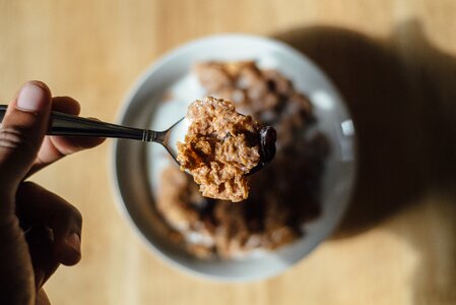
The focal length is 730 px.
### Checking: how far is the bowl rim located at (x=124, y=112) from my camera right now in mm?
It's 473 mm away.

### From this vantage point, how far off is the bowl of oatmeal located at (x=269, y=193) in mm?
Maybe 481 mm.

### Not the pixel distance, the real one: how far is the bowl rim located at (x=124, y=112) from the bowl of oatmeal located at (x=269, y=193) in mm?
The distance is about 109 mm.

### What's the distance to the spot at pixel (x=163, y=40) from the camera position in mm?
The depth is 506 mm.

### The spot at pixel (x=327, y=90) — depth in mm?
Somewhere near 463 mm.

